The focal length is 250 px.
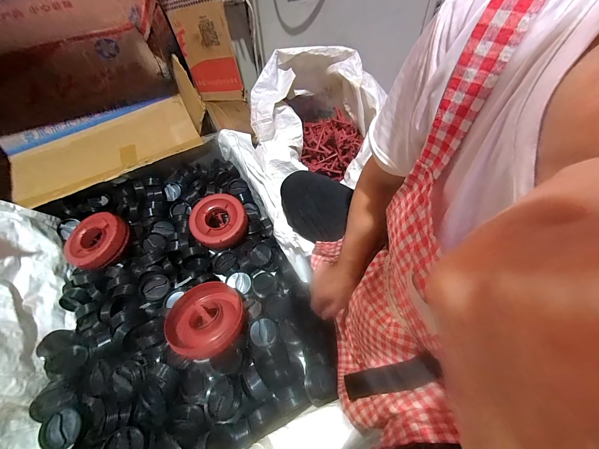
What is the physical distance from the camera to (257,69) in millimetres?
825

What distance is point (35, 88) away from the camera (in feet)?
2.818

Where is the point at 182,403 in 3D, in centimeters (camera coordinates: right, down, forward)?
(-23.2, 35.4, 49.9)

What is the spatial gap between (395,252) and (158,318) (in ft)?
1.795

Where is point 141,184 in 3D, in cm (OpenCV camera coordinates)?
(-51.8, -13.2, 82.6)

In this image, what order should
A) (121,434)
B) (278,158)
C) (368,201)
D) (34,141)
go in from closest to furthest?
(368,201)
(121,434)
(278,158)
(34,141)

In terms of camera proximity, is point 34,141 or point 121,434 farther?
point 34,141

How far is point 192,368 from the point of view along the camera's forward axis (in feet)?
1.789

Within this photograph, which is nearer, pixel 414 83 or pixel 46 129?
pixel 414 83

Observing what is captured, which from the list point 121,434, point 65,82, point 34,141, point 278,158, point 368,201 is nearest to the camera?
point 368,201

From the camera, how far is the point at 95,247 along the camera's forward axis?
666 mm

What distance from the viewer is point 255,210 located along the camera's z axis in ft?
2.768

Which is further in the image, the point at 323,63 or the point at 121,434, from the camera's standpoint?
the point at 323,63

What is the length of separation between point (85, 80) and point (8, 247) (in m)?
0.610

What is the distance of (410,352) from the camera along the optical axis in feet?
1.032

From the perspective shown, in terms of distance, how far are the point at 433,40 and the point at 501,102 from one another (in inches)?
3.00

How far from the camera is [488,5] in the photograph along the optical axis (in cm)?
15.9

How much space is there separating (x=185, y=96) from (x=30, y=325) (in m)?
0.768

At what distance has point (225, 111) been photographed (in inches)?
32.90

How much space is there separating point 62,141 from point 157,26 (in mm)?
494

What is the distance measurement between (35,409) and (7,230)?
447mm

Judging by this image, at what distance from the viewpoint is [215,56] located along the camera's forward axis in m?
0.719

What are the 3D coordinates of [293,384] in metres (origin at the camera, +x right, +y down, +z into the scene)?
(-0.013, 0.322, 0.507)
